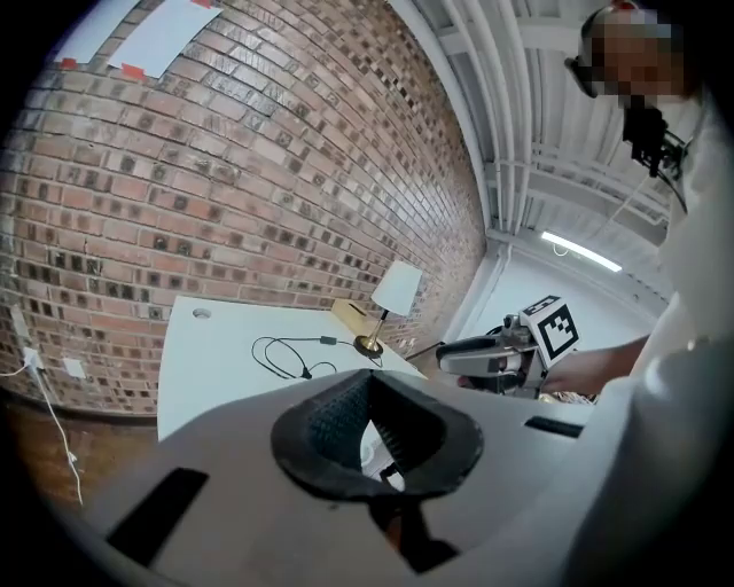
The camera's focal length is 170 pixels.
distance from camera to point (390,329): 5.0 ft
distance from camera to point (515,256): 9.0 ft
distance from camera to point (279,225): 1.8 ft
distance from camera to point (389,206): 2.9 ft
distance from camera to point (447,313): 9.5 ft
